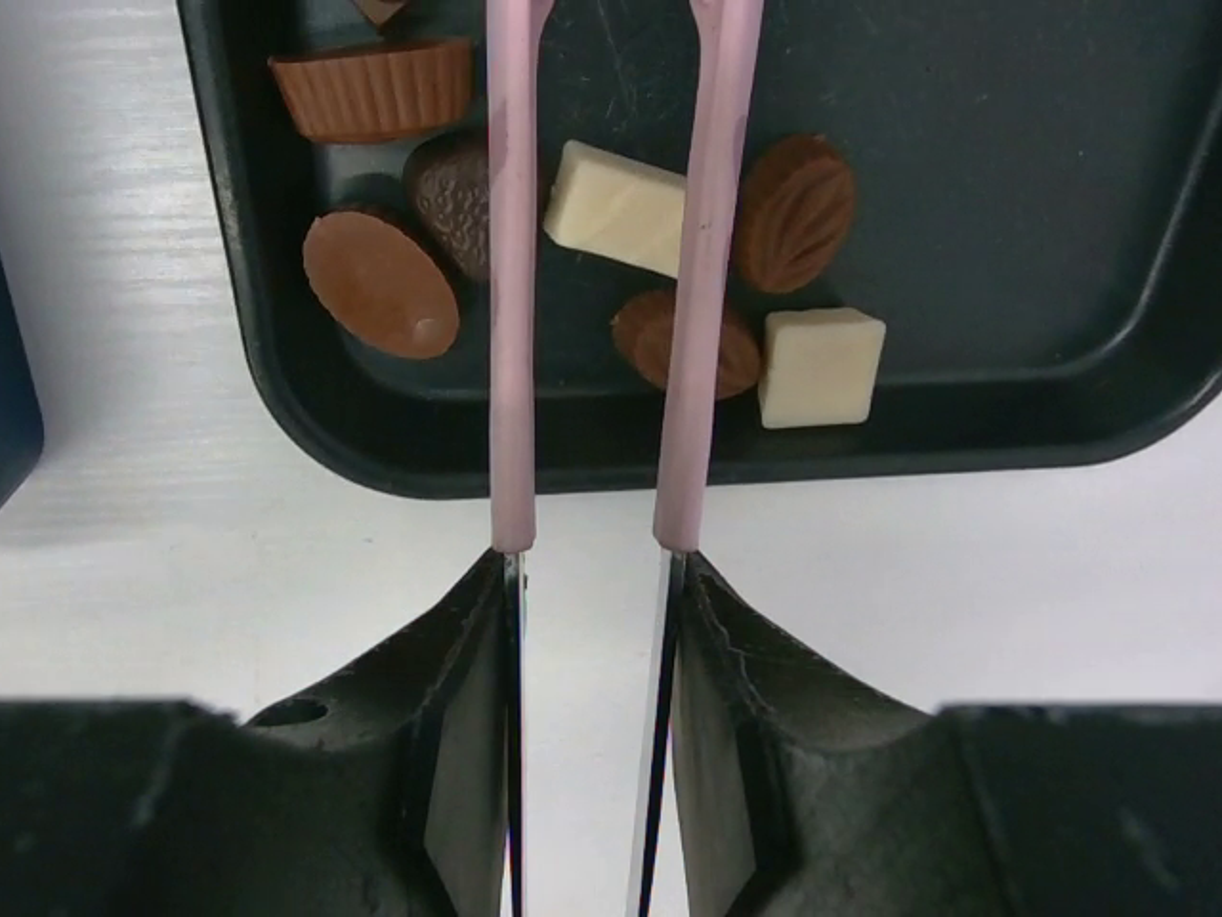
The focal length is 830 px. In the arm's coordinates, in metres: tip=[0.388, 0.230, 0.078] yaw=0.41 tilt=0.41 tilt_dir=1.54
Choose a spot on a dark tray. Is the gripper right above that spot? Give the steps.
Dark tray: at (1091, 144)
Spot straight below the gripper: (547, 400)
Gap right in the picture ~ 0.134 m
Gap up in the picture ~ 0.057 m
Picture right, in the arm's axes = (cos(yaw), sin(yaw)) = (cos(0.41), sin(0.41)) = (0.917, 0.399)
Picture up, in the arm's axes = (-sin(yaw), cos(yaw)) = (-0.399, 0.917)
Move = gap right * picture right + gap up * picture up = 0.134 * (0.917, 0.399) + 0.057 * (-0.399, 0.917) = (0.100, 0.106) m
New position = tip + move = (0.388, 0.230) + (0.100, 0.106) = (0.488, 0.336) m
Length of the move = sqrt(0.100**2 + 0.106**2) = 0.146 m
Lined up (within 0.02 m)? 0.146 >= 0.02, so no
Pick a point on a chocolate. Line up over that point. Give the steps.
Chocolate: at (799, 195)
Spot straight below the gripper: (547, 400)
Gap right in the picture ~ 0.056 m
Gap up in the picture ~ 0.050 m
Picture right, in the arm's axes = (cos(yaw), sin(yaw)) = (cos(0.41), sin(0.41)) = (0.917, 0.399)
Picture up, in the arm's axes = (-sin(yaw), cos(yaw)) = (-0.399, 0.917)
Move = gap right * picture right + gap up * picture up = 0.056 * (0.917, 0.399) + 0.050 * (-0.399, 0.917) = (0.031, 0.068) m
New position = tip + move = (0.388, 0.230) + (0.031, 0.068) = (0.419, 0.298) m
Length of the move = sqrt(0.031**2 + 0.068**2) = 0.075 m
Lined up to begin with (within 0.02 m)? 0.075 >= 0.02, so no
